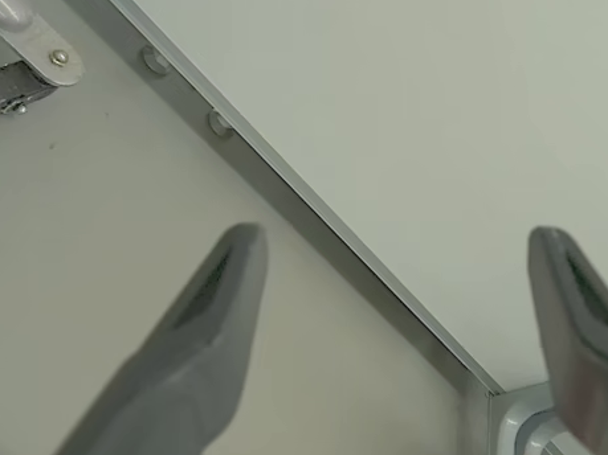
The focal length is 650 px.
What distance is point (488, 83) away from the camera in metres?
0.594

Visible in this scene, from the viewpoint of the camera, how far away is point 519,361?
86.5 centimetres

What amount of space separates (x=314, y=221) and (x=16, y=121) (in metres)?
0.390

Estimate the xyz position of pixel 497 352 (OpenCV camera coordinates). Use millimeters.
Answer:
(265, 170, 860)

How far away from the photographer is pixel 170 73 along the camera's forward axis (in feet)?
2.486

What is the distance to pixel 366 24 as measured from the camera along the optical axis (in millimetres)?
585

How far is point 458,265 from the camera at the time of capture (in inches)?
30.23

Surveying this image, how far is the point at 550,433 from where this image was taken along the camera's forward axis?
0.925 meters

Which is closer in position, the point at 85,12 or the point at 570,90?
the point at 570,90

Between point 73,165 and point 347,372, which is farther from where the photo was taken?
point 347,372

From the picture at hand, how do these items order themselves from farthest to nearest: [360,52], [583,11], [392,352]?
1. [392,352]
2. [360,52]
3. [583,11]

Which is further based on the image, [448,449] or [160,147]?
[448,449]

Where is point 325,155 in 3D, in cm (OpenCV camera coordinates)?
(2.6, -7.9, 70.4)

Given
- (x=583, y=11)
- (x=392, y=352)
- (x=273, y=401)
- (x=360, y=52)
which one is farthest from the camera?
(x=392, y=352)

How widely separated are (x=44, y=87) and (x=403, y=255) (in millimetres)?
429

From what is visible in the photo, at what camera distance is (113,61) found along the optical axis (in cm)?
70.1

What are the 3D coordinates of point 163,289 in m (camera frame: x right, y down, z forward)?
(-0.132, 0.059, 0.645)

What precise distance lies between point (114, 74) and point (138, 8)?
85mm

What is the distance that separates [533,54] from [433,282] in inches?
12.99

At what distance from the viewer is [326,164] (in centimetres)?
71.1

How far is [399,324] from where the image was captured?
3.022 ft

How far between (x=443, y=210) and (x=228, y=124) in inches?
10.71

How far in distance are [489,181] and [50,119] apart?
43.5cm
